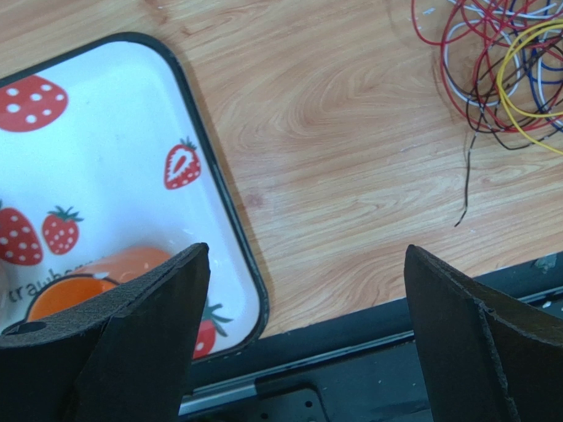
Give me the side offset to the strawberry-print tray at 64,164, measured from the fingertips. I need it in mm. 201 left
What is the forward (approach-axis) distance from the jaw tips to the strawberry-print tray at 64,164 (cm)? 15.0
